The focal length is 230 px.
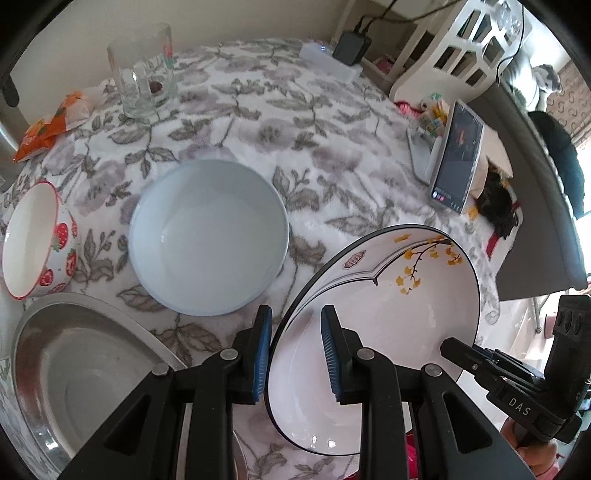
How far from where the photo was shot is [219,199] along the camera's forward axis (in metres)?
0.174

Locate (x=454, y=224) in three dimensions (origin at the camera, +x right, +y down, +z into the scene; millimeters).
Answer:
(237, -44, 274)

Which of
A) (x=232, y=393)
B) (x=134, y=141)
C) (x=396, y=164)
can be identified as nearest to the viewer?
(x=232, y=393)

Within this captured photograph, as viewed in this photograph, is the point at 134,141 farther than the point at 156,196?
Yes

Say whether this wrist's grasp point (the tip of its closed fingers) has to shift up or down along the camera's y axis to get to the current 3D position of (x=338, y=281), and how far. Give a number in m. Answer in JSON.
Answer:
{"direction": "up", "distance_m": 0.019}

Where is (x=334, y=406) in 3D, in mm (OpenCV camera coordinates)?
(30, 115, 141)

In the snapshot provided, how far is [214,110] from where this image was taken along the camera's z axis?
23.0cm

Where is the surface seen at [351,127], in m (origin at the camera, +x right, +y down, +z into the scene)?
(0.079, -0.175, 0.272)

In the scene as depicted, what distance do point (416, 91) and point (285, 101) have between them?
28.4 cm

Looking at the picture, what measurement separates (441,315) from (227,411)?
6.87 inches

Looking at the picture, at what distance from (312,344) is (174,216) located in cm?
14.2

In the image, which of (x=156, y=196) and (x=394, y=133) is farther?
(x=394, y=133)

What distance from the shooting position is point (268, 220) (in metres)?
0.166

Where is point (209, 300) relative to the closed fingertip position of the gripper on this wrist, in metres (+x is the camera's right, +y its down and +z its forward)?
(-0.059, -0.002, 0.018)

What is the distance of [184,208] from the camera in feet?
0.544

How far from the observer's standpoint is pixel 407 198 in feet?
0.849

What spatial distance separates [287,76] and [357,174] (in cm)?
20.9

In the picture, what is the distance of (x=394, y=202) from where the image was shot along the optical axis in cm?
25.1

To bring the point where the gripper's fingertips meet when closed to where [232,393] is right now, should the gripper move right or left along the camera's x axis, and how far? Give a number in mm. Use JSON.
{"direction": "left", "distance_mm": 21}

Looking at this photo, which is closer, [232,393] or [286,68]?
[232,393]

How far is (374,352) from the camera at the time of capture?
0.079m

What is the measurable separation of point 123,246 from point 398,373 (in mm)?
229

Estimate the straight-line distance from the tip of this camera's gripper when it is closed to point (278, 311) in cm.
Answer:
6.3

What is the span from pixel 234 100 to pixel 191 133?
8.2 cm

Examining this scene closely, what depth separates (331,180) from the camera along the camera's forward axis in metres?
0.237

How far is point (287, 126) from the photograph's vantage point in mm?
243

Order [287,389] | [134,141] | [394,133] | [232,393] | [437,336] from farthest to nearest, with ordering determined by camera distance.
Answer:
[394,133] → [134,141] → [437,336] → [287,389] → [232,393]
